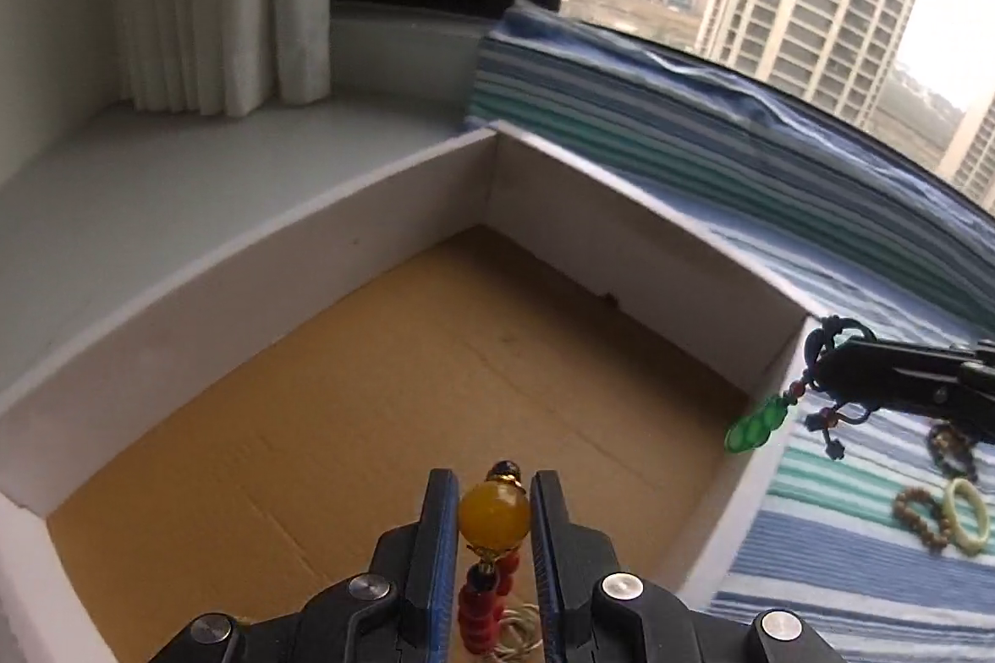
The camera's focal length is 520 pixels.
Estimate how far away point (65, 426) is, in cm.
22.3
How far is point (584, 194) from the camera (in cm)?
38.6
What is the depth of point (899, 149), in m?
0.591
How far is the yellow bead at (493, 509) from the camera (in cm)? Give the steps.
Real size ≈ 1.5 cm
Endpoints: (493, 479), (493, 554)
Size in pixels = 554 − 479 = 75 px
Distance = focal length × real size / size in pixels = 520 × 1.5 / 75 = 10.4 cm
